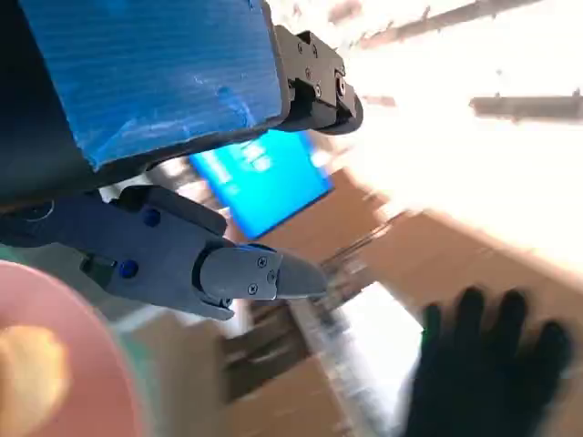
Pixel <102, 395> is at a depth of 32.1 cm.
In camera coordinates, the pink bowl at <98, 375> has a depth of 32.6 cm.
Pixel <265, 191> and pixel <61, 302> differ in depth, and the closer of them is pixel <61, 302>.
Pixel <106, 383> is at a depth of 32.5 cm.
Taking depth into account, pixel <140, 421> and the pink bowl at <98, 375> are 5.7 cm apart.
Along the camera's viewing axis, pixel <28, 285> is 28.0 cm out.
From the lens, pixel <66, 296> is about 30.6 cm away.
